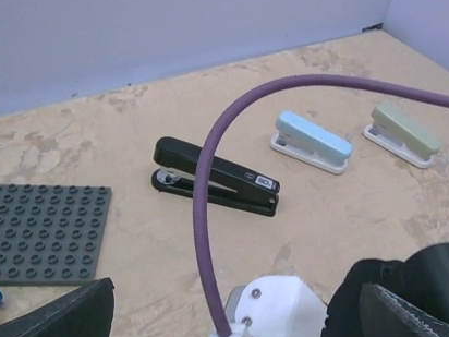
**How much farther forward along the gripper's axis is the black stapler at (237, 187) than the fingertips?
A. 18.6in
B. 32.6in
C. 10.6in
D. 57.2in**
C.

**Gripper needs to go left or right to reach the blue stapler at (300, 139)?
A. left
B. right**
B.

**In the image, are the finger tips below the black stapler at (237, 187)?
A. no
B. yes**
B.

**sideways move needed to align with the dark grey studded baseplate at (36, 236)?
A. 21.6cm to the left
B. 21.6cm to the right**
A.

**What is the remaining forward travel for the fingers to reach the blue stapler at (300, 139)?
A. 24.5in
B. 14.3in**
B.

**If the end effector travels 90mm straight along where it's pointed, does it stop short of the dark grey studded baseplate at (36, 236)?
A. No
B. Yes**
B.

